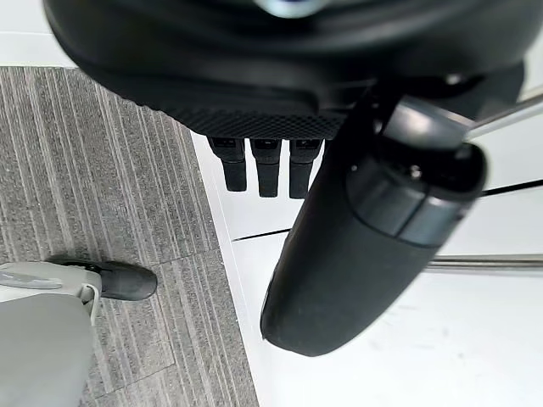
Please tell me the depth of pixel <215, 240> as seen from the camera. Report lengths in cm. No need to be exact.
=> 60 centimetres
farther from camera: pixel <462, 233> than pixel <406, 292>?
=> No
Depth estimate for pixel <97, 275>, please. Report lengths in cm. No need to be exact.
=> 44 centimetres
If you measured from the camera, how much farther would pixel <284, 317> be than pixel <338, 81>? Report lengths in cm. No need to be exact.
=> 2 centimetres
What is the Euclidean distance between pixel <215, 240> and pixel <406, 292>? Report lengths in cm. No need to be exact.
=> 48 centimetres
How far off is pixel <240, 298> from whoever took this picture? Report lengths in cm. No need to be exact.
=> 55 centimetres
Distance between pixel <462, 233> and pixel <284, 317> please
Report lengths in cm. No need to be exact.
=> 13 centimetres
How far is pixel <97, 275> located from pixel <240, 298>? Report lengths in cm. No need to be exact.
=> 27 centimetres
